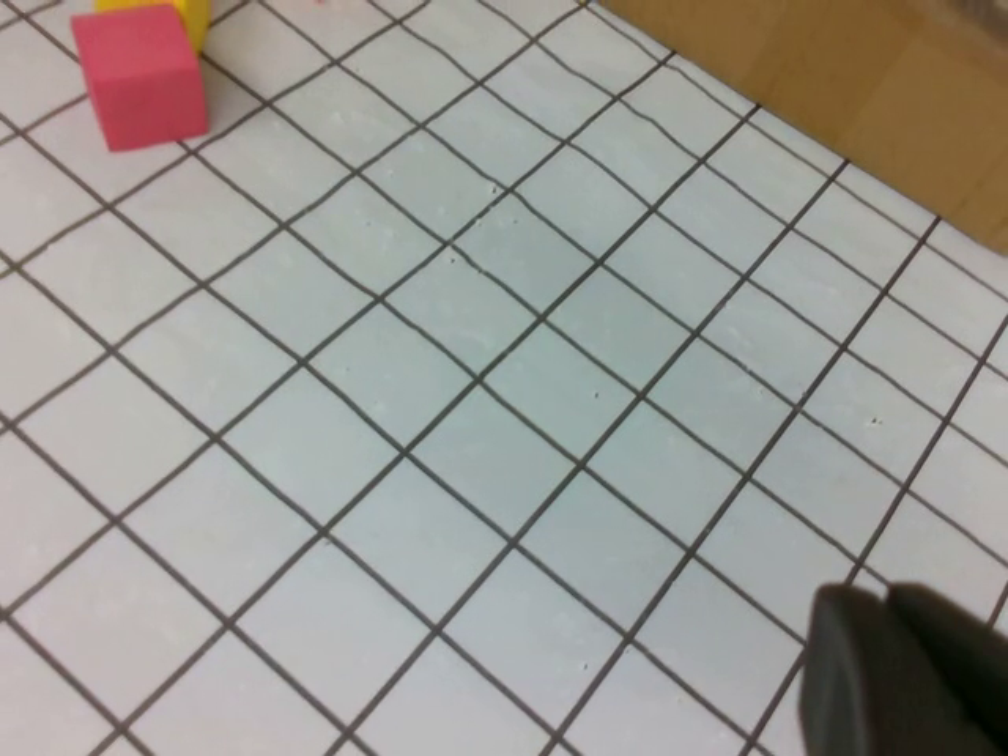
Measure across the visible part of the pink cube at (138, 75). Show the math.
Actual span ≈ 3.8 cm
Edge pixels: (86, 87), (197, 62)
Apparent span = sqrt((197 - 86)^2 + (87 - 62)^2) = 114 px
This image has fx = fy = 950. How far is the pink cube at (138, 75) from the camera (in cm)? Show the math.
Depth = focal length * actual span / apparent span = 950 * 3.8 / 114 = 31.7 cm
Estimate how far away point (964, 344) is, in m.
0.397
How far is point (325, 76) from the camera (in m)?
0.397
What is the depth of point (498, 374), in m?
0.344
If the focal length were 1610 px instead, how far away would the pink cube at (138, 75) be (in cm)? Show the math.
Depth = focal length * actual span / apparent span = 1610 * 3.8 / 114 = 53.7 cm
